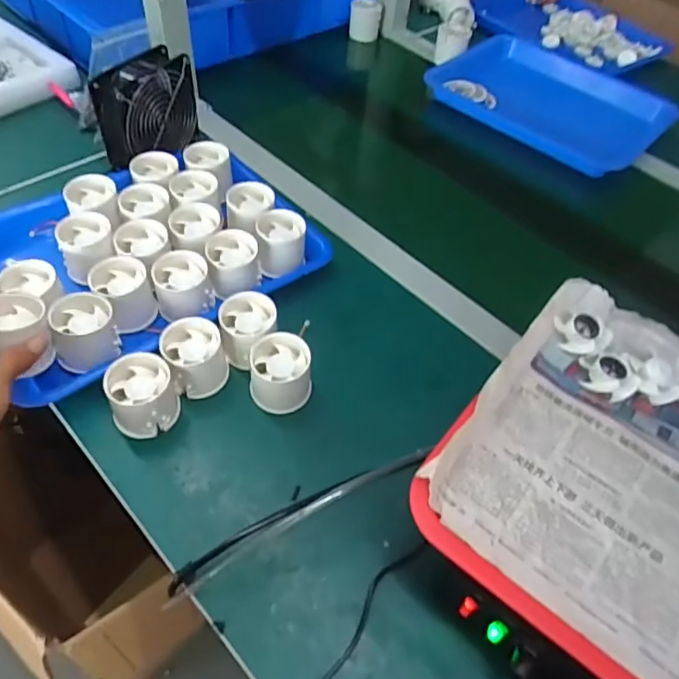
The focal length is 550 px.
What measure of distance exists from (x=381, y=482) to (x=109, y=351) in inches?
10.74

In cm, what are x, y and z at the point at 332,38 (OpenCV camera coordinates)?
(-1.3, -54.5, 99.2)

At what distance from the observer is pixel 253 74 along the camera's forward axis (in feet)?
3.21

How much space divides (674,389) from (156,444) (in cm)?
42.3

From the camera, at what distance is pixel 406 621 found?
403 mm

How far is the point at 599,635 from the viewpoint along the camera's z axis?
32.5 cm

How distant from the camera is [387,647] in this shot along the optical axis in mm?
392

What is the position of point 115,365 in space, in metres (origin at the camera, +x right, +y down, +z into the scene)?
(-0.185, 0.022, 0.455)

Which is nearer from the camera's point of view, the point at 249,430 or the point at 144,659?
the point at 249,430

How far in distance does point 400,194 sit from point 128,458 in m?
0.85

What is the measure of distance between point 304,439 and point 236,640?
0.539 feet

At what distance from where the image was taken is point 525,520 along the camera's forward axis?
1.190ft

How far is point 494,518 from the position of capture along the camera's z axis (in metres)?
0.36

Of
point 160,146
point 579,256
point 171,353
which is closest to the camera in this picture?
point 171,353

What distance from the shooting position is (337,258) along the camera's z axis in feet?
2.07

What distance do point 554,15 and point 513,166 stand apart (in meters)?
0.52

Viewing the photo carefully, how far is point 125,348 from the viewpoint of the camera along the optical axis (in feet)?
1.73

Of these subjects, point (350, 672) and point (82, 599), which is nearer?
point (350, 672)

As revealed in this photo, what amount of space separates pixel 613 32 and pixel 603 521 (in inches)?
40.94

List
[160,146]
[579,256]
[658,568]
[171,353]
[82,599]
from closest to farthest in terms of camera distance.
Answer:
1. [658,568]
2. [171,353]
3. [160,146]
4. [579,256]
5. [82,599]

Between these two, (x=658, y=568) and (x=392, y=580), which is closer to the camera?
(x=658, y=568)

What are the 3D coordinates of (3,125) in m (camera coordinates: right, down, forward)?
(-0.441, -0.281, 0.719)

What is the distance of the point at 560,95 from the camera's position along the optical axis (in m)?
0.91
